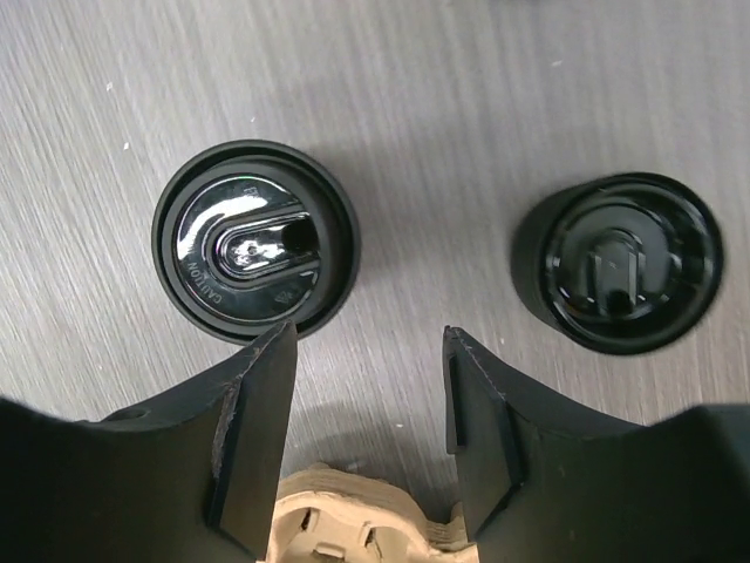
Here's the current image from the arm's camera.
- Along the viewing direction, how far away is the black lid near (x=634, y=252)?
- Looks like 237 mm.
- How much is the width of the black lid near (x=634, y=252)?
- Approximately 83 mm.
